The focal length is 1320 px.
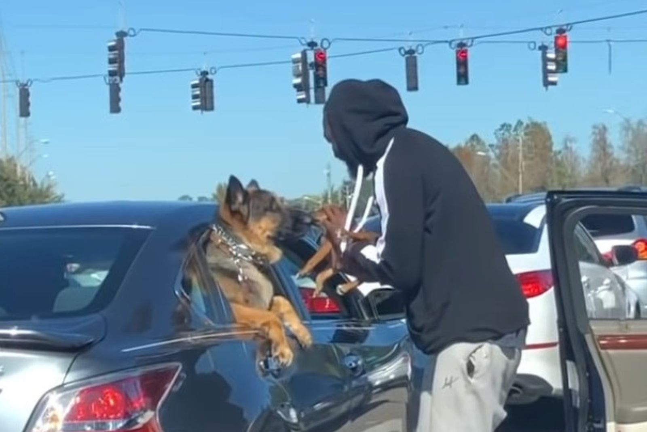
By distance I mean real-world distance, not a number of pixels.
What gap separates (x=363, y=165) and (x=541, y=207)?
17.5 ft

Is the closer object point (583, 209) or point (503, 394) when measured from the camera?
point (503, 394)

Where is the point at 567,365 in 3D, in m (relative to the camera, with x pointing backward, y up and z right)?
(-5.21, -0.59, 0.96)

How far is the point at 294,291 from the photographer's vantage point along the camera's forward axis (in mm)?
5457

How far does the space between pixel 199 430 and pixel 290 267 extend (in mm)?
1588

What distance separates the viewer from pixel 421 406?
14.7ft

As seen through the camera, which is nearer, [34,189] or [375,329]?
[375,329]

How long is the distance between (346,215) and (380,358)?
123 centimetres

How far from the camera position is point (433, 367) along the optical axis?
172 inches

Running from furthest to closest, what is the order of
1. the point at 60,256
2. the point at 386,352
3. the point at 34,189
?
the point at 34,189, the point at 386,352, the point at 60,256

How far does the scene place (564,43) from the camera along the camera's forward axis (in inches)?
1153

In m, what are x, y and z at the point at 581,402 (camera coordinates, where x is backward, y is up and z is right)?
(-5.11, -0.72, 1.00)

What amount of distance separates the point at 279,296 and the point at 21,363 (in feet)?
5.25

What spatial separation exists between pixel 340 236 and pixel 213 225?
0.64m

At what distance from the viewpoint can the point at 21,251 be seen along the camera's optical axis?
4.68 metres

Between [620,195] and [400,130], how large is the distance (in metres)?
1.39

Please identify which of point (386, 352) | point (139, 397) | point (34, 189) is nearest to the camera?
point (139, 397)

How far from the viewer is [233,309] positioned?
4.85 m

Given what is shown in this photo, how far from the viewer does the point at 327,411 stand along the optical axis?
5.05 m

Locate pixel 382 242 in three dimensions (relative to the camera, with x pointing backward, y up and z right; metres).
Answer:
(-4.22, -0.08, 0.19)

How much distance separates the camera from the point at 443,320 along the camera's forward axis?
423 centimetres

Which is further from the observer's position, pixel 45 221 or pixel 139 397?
pixel 45 221

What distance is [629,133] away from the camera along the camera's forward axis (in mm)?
63594
